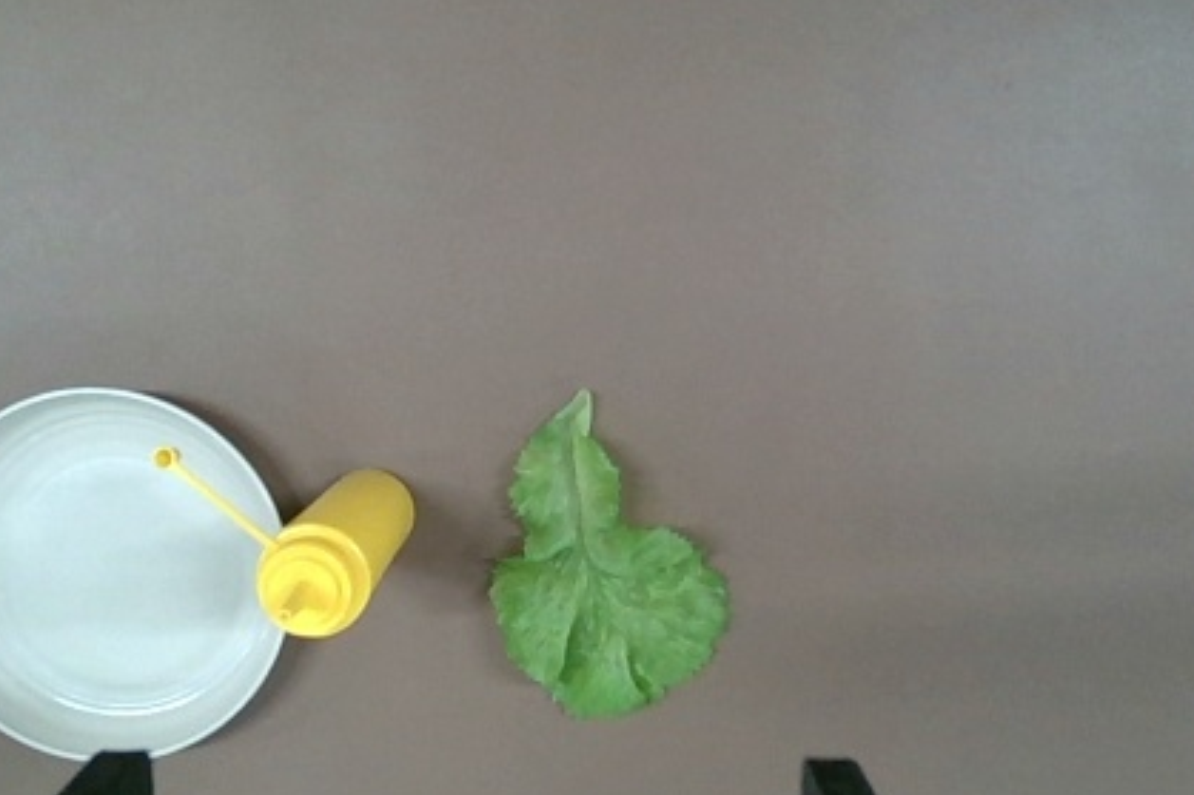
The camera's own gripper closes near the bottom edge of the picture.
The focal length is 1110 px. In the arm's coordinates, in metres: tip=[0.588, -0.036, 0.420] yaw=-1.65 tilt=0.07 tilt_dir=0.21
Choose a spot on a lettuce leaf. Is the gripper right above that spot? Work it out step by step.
Lettuce leaf: at (602, 594)
Where the gripper would land: (546, 457)
Error right in the picture: about 0.028 m
Error up in the picture: about -0.072 m
Picture right, in the arm's axes = (cos(yaw), sin(yaw)) = (cos(-1.65), sin(-1.65)) = (-0.079, -0.997)
Picture up, in the arm's axes = (-sin(yaw), cos(yaw)) = (0.997, -0.079)
Move = error right * picture right + error up * picture up = 0.028 * (-0.079, -0.997) + (-0.072) * (0.997, -0.079) = (-0.074, -0.022) m
New position = tip + move = (0.588, -0.036) + (-0.074, -0.022) = (0.514, -0.058) m
Length of the move = sqrt((-0.074)^2 + (-0.022)^2) = 0.077 m
Lined up (within 0.02 m)? 0.077 >= 0.02, so no
